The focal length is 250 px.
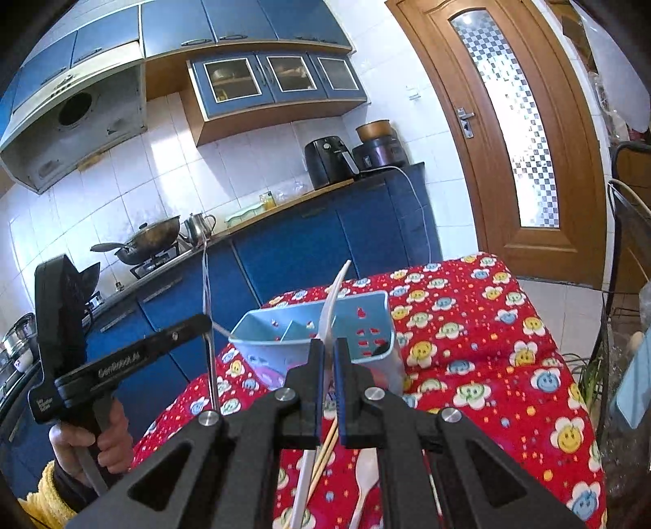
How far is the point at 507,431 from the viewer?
150 millimetres

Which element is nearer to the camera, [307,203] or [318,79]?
[307,203]

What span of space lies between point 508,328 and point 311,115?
1661 millimetres

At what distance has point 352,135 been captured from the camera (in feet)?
5.401

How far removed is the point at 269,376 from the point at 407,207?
4.258 ft

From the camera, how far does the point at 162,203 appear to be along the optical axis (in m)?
1.038

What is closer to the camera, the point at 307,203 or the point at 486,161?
the point at 307,203

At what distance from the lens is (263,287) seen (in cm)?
89.7

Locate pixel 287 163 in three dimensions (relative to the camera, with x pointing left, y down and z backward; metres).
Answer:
(0.244, -0.740, -1.416)

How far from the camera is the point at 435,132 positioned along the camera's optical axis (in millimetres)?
1190

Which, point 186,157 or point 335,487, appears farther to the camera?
point 186,157

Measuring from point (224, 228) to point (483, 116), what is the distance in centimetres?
155.3

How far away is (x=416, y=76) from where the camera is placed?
1.035 m

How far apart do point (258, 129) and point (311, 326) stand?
1.437m

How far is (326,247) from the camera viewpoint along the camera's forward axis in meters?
1.043

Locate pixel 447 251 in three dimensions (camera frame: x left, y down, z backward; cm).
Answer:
(-83.6, -21.7, -157.4)

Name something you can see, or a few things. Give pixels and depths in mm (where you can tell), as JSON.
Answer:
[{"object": "white plastic fork", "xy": [327, 316], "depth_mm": 149}, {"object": "red flowered cloth", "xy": [468, 325], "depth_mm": 301}, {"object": "pale blue utensil holder", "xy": [317, 337]}]

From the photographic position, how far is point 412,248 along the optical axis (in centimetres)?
140.9
